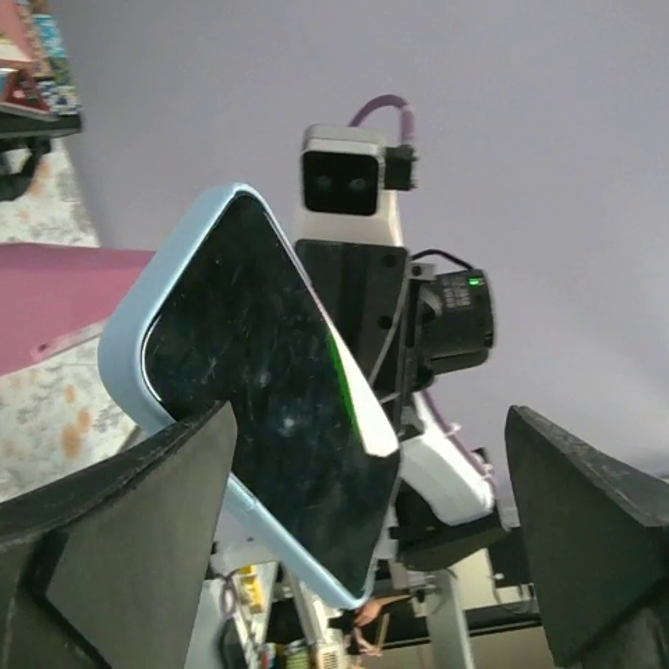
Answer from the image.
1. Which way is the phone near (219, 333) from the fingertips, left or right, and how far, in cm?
Left by 3.6 centimetres
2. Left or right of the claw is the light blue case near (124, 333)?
Left
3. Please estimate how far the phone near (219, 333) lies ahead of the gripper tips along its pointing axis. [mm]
19 millimetres
